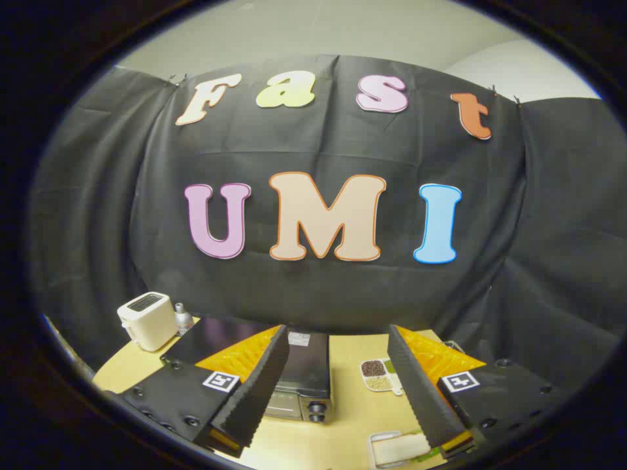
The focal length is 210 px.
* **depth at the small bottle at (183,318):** 52.6 centimeters
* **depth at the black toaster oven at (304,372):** 31.8 centimeters
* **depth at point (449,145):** 59.1 centimeters
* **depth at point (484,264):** 66.3 centimeters
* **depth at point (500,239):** 64.0 centimeters
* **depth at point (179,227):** 74.7 centimeters
